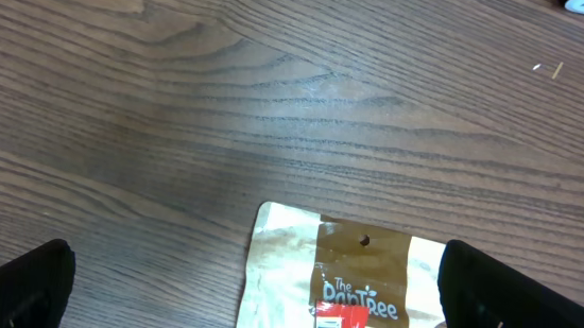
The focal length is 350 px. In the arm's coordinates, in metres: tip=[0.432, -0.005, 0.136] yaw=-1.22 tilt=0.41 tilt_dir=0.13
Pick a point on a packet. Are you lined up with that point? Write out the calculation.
Packet: at (322, 258)
Where the gripper would land: (231, 173)
Gap right in the picture ≈ 0.065 m
Gap up in the picture ≈ -0.061 m
Picture right, in the arm's axes = (cos(yaw), sin(yaw)) = (cos(-1.22), sin(-1.22)) = (0.344, -0.939)
Picture up, in the arm's axes = (-sin(yaw), cos(yaw)) = (0.939, 0.344)
Move = gap right × picture right + gap up × picture up = 0.065 × (0.344, -0.939) + (-0.061) × (0.939, 0.344) = (-0.035, -0.082) m
Target = tip + move = (0.432, -0.005) + (-0.035, -0.082) = (0.397, -0.087) m
Distance to move = √((-0.035)² + (-0.082)²) = 0.089 m
Lined up (within 0.02 m)? 0.089 ≥ 0.02, so no
